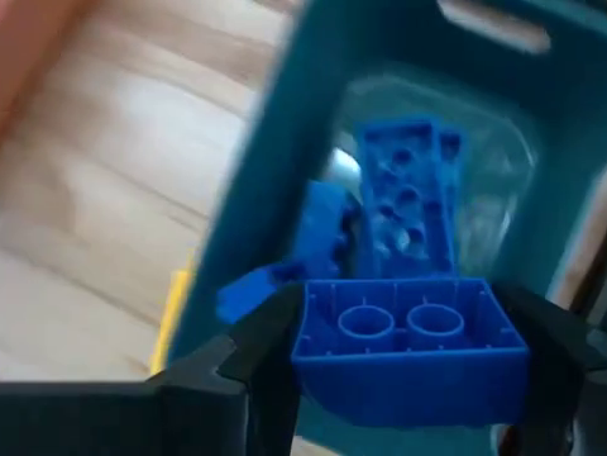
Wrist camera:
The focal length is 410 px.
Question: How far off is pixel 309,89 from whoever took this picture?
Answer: 186 millimetres.

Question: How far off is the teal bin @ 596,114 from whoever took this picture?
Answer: 170 millimetres.

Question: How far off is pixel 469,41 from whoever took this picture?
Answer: 182 millimetres.

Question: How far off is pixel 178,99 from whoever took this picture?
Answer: 248 millimetres.

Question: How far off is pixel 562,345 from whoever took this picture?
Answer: 65 millimetres.

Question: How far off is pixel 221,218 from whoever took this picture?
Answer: 157 millimetres.

